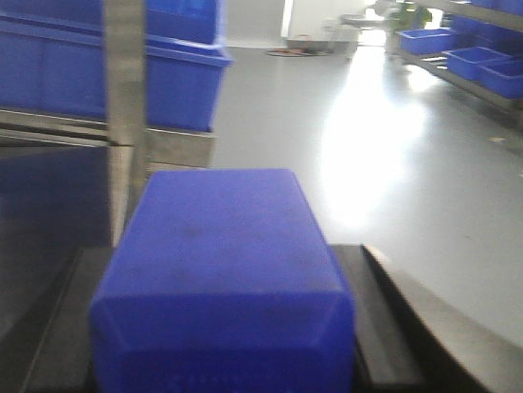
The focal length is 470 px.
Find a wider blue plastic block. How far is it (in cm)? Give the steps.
Pixel: (216, 298)
Edge pixels: (100, 280), (344, 280)
Size in the image = 344 - 100 = 244 px
Actual size ≈ 4.0 cm
Depth = focal length × actual size / size in the image = 470 × 4.0 / 244 = 7.7 cm
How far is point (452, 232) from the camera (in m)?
1.891
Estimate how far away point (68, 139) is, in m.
0.834
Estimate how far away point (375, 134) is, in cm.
284.9
